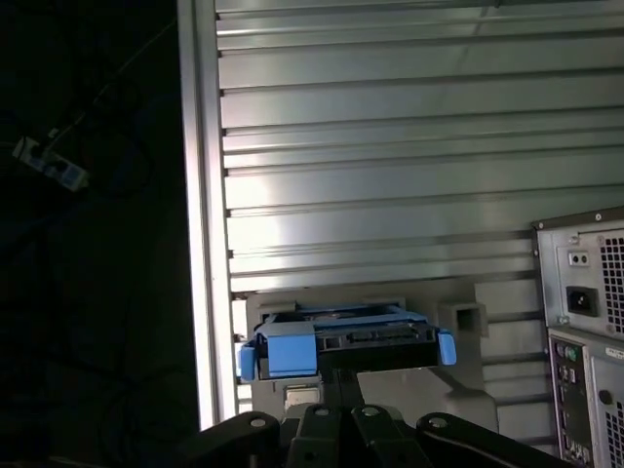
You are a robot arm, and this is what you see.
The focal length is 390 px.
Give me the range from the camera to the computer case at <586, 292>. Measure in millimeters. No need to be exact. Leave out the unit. 321
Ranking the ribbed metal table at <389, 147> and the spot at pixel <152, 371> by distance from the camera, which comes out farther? spot at pixel <152, 371>
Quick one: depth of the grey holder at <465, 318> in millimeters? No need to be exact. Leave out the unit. 342
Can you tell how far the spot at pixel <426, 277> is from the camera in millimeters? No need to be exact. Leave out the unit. 369
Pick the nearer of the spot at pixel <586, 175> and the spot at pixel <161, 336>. spot at pixel <586, 175>
